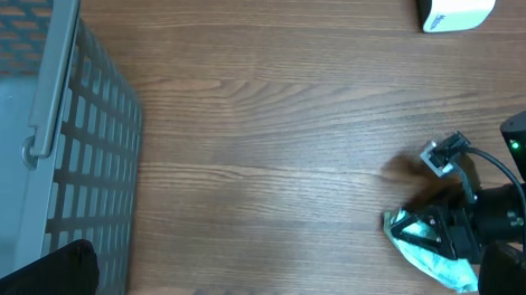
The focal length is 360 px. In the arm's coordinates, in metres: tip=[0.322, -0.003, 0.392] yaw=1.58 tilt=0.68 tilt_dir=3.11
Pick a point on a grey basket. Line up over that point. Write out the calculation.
Grey basket: pixel (33, 110)
Going straight down, the gripper lands at: (271, 224)
Gap right in the picture ≈ -0.150 m
Gap up in the picture ≈ 0.073 m
Picture right, in the arm's axes = (cos(yaw), sin(yaw)) = (cos(1.58), sin(1.58)) = (-0.009, 1.000)
Picture up, in the arm's axes = (-sin(yaw), cos(yaw)) = (-1.000, -0.009)
Move = gap right × picture right + gap up × picture up = -0.150 × (-0.009, 1.000) + 0.073 × (-1.000, -0.009) = (-0.072, -0.151) m
Target = tip + move = (0.322, -0.003) + (-0.072, -0.151) = (0.250, -0.154) m
Distance to move = √((-0.072)² + (-0.151)²) = 0.167 m
Lined up before the move (within 0.02 m)? 0.167 ≥ 0.02, so no
